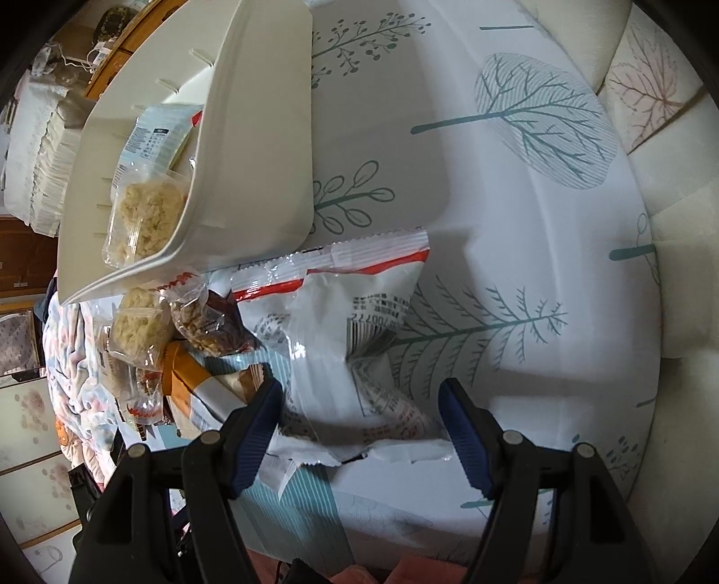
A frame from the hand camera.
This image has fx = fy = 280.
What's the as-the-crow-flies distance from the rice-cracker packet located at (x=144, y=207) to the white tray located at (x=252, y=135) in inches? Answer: Around 5.3 inches.
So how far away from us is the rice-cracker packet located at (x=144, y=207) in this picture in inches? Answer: Around 5.7 inches.
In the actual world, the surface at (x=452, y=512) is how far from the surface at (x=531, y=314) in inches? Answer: Around 5.3 inches.
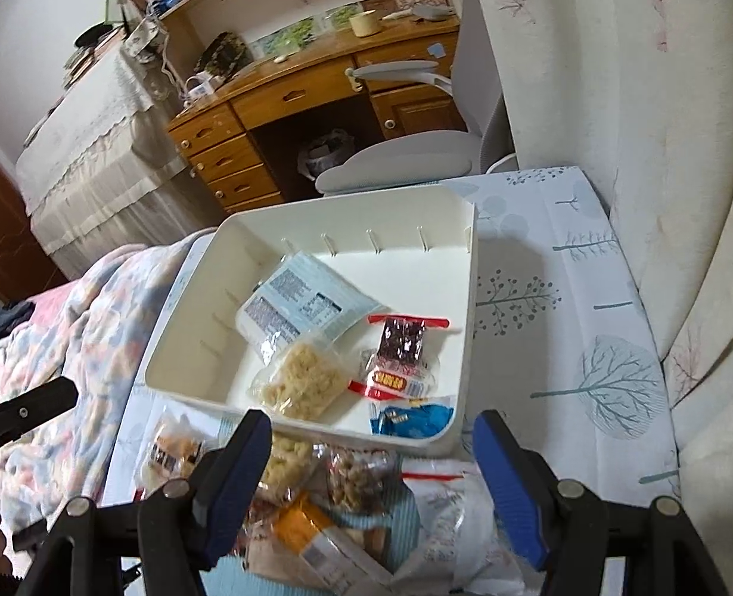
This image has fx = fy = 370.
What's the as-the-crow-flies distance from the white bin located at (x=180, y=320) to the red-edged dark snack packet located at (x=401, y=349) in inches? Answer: Around 9.9 inches.
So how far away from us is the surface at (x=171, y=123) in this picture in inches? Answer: Around 48.3 inches.
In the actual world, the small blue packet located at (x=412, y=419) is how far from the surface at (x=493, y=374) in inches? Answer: Around 3.5 inches.
